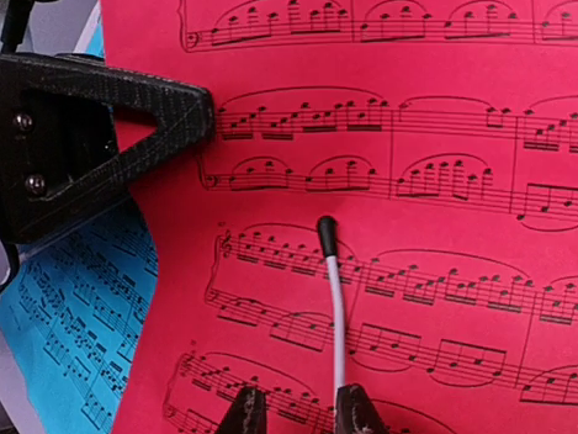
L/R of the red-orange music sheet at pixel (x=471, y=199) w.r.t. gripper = right
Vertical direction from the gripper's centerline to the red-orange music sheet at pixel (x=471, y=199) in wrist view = up
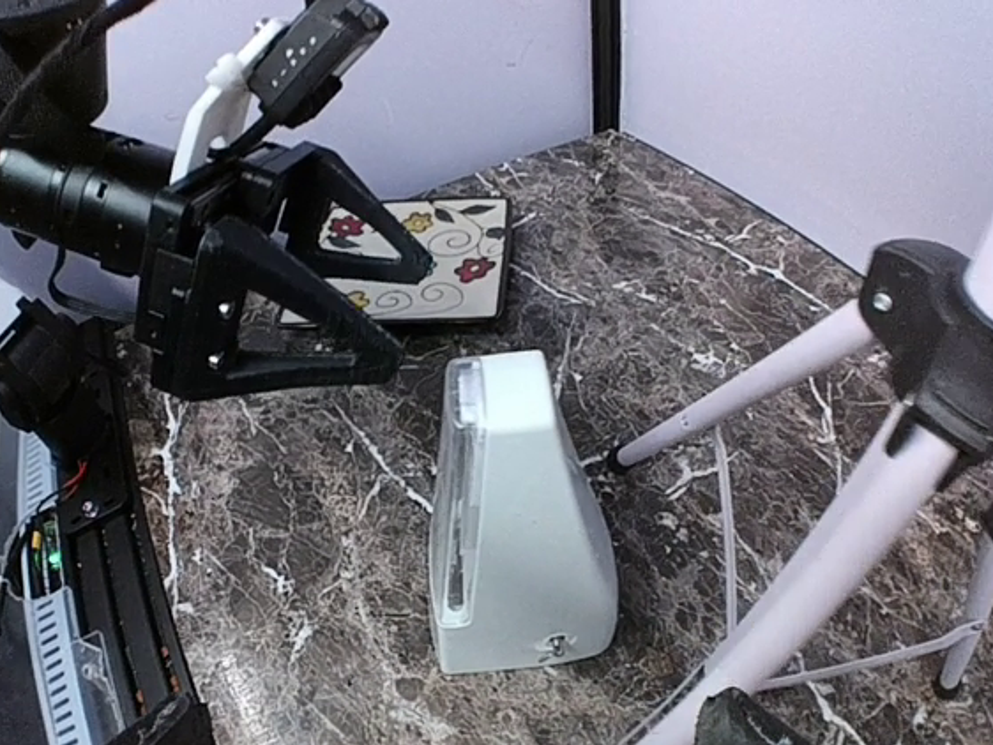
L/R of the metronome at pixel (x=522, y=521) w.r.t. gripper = right
